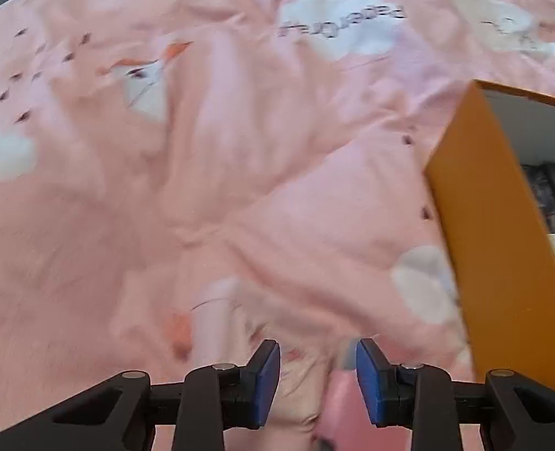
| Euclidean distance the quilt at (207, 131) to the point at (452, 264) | 23 centimeters |
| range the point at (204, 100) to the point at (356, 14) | 21 centimeters |
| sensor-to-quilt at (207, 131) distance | 34 centimeters |
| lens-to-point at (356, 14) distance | 42 centimeters |
